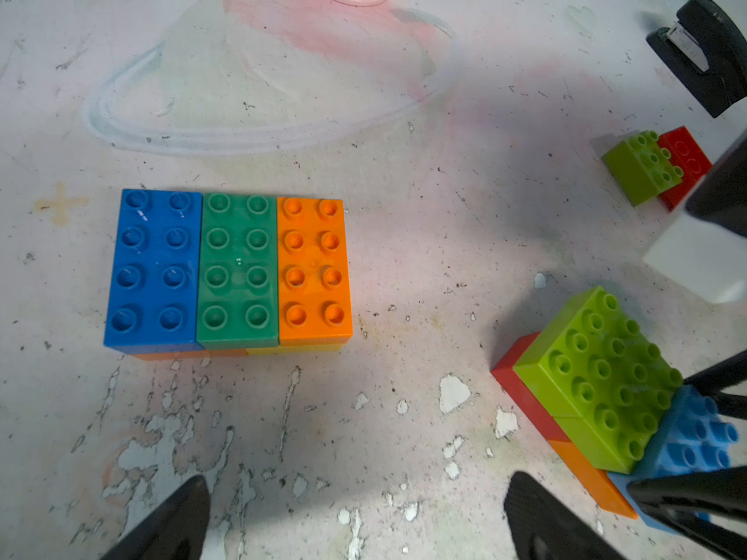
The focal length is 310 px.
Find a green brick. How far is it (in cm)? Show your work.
Position in the image: (597, 374)
Edges: (556, 422), (650, 342)
Size in pixels = √((650 - 556)² + (422 - 342)²) = 123 px
True size ≈ 6.3 cm
Distance from the camera = focal length · true size / size in pixels = 310 · 6.3 / 123 = 15.9 cm
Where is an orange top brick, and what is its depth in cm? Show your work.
Position in the image: (313, 275)
Edges: (313, 198), (316, 343)
Size in pixels = √((316 - 313)² + (343 - 198)²) = 145 px
True size ≈ 6.4 cm
Distance from the camera = focal length · true size / size in pixels = 310 · 6.4 / 145 = 13.7 cm
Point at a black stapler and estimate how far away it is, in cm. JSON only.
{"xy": [702, 47], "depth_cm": 29.7}
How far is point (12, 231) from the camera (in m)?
0.157
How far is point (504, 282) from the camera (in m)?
0.206
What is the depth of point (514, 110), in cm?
25.3
